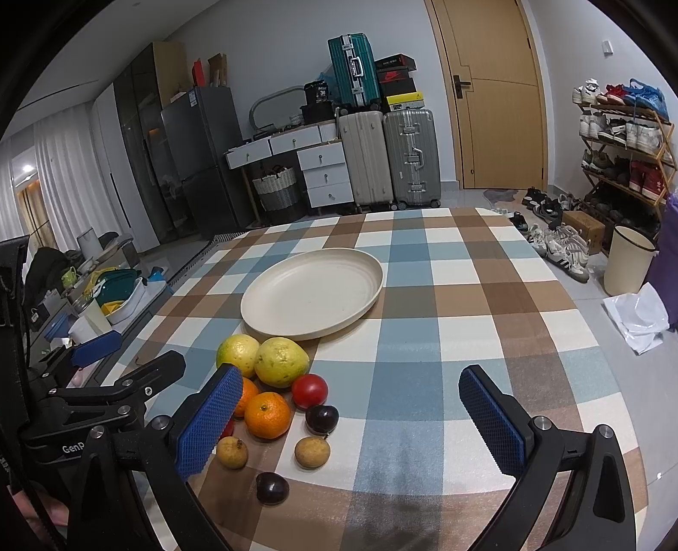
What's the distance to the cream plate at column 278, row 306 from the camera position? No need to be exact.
36cm.

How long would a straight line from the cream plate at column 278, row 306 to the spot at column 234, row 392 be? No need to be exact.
27cm.

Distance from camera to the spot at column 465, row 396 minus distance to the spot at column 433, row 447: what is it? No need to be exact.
-7cm.

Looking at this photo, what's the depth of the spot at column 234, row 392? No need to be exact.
10cm.

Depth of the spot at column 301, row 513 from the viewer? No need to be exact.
13cm.

